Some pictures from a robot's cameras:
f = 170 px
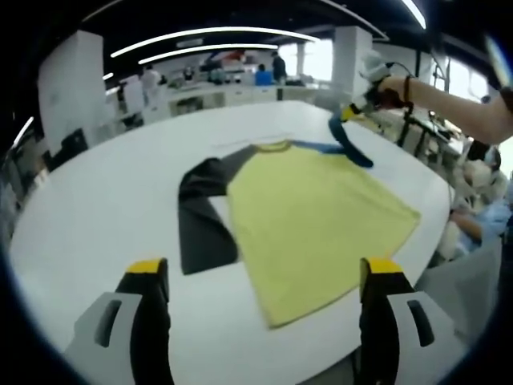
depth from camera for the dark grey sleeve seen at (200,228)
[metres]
0.259
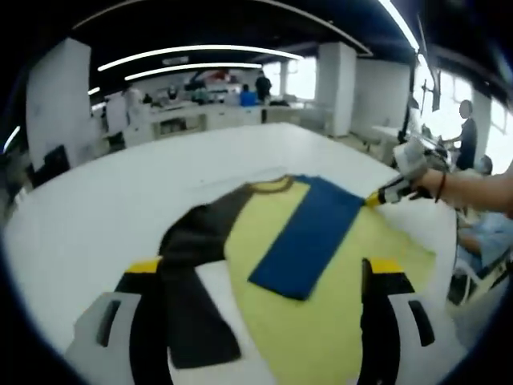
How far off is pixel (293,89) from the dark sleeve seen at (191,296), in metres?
5.999
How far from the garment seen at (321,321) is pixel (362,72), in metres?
5.604
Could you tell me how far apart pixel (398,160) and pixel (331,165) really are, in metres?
0.303
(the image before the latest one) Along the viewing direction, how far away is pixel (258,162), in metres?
0.417
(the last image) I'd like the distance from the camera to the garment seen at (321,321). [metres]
0.157
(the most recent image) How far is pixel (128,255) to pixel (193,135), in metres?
0.752
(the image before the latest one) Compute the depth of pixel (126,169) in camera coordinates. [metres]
0.420
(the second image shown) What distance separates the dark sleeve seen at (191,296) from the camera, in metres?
0.180
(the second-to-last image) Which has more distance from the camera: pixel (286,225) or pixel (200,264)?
pixel (286,225)
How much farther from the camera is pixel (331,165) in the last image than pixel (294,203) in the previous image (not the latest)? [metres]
0.256
